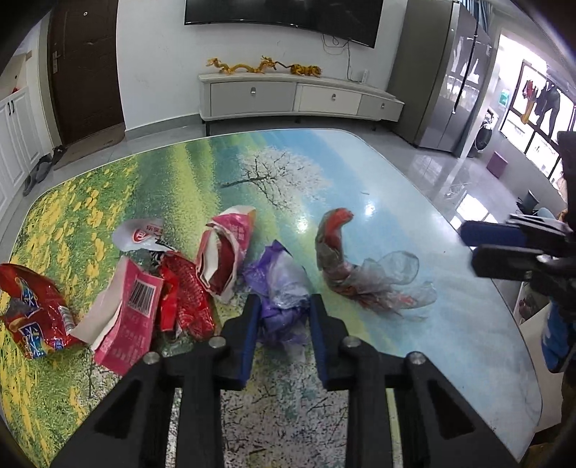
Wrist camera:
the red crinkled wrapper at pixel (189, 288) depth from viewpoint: 0.124 meters
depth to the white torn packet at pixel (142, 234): 0.135 meters
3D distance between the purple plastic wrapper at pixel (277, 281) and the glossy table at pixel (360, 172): 0.207 meters
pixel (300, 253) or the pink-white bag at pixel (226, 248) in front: the pink-white bag at pixel (226, 248)
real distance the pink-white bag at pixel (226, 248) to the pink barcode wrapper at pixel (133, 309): 0.071 meters
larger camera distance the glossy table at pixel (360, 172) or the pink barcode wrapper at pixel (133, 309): the glossy table
